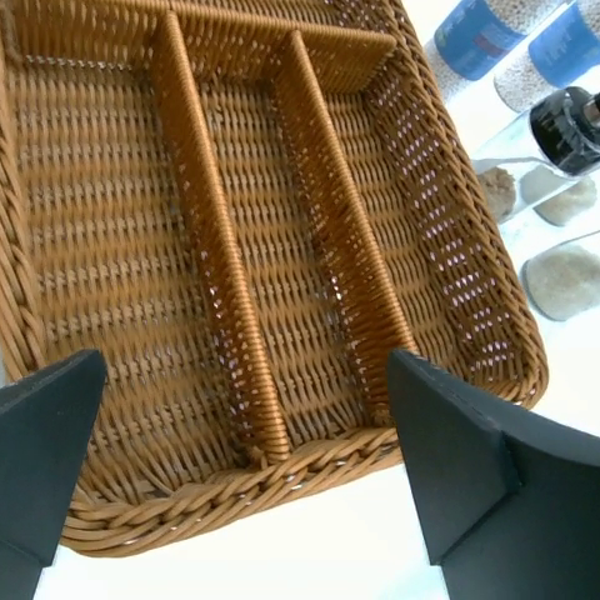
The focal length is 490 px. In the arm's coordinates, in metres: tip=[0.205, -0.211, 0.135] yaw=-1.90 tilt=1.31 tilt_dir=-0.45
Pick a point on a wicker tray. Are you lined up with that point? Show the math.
Wicker tray: at (199, 196)
Where the gripper would land if lowered straight down: (157, 422)
Offset right in the picture: about 0.005 m
Offset up in the picture: about 0.114 m
Picture right, in the arm's axes = (cos(yaw), sin(yaw)) = (cos(-1.90), sin(-1.90)) = (-0.323, -0.946)
Picture up, in the arm's axes = (-sin(yaw), cos(yaw)) = (0.946, -0.323)
Move = offset right * picture right + offset up * picture up = 0.005 * (-0.323, -0.946) + 0.114 * (0.946, -0.323) = (0.106, -0.042) m
Goal = tip + move = (0.205, -0.211) + (0.106, -0.042) = (0.311, -0.253) m
Length of the move = sqrt(0.106^2 + (-0.042)^2) = 0.114 m
Lined up (within 0.02 m)? 0.114 >= 0.02, so no
